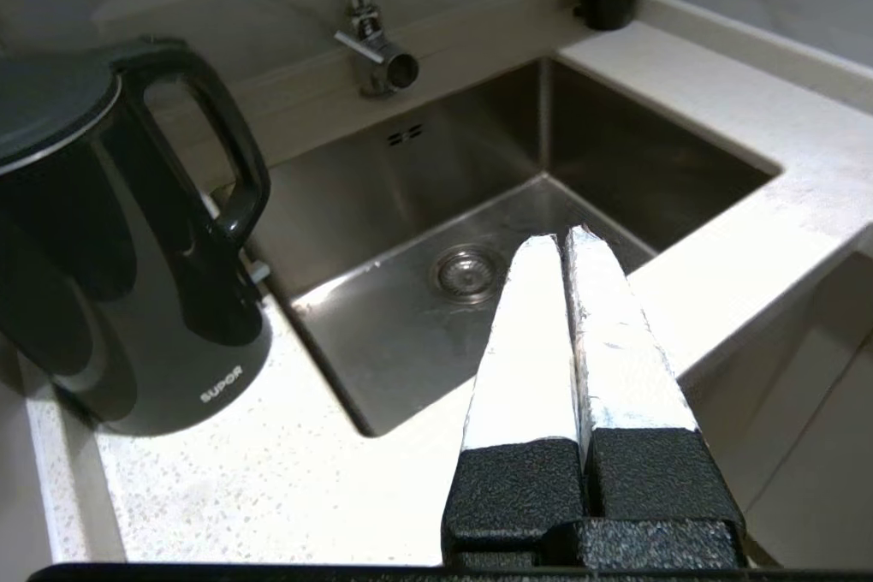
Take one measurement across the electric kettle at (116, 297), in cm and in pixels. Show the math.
True span ≈ 26.1 cm
Edge pixels: (116, 45), (116, 434)
Span in pixels = 434 - 45 = 389 px
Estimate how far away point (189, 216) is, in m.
0.352
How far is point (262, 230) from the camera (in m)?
0.674
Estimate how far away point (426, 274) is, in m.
0.797
